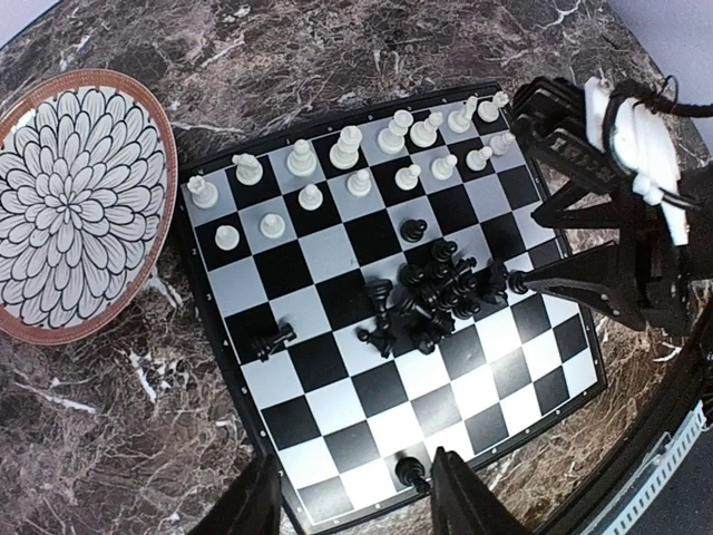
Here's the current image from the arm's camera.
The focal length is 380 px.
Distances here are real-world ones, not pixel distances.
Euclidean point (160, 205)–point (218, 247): 4.9 centimetres
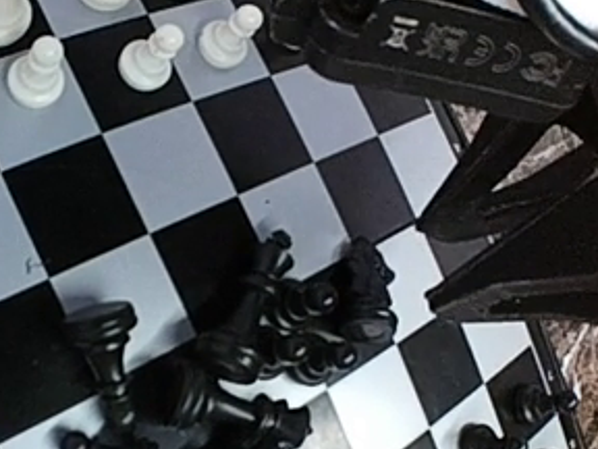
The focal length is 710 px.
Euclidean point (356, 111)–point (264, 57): 3.8 centimetres
